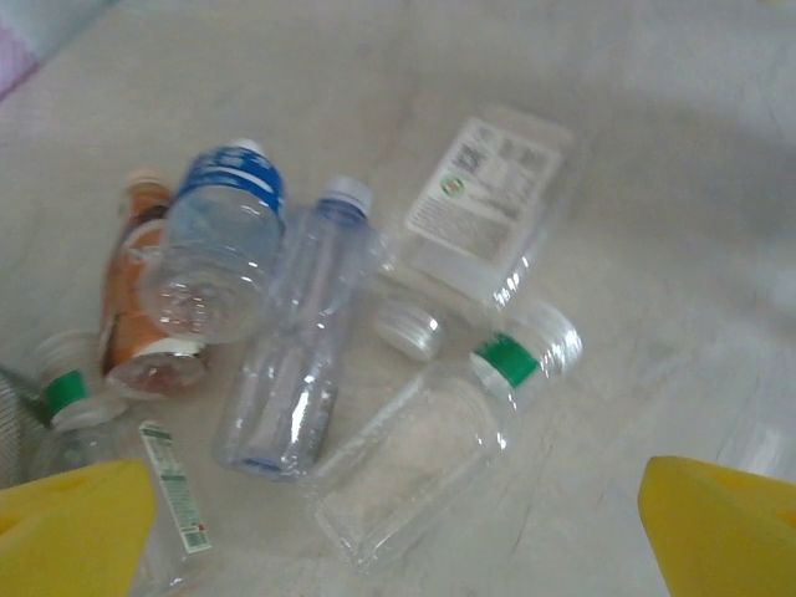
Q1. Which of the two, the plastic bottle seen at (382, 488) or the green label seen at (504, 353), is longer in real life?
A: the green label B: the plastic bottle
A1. B

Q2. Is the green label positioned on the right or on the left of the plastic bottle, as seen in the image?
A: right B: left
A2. A

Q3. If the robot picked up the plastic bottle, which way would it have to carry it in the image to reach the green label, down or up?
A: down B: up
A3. B

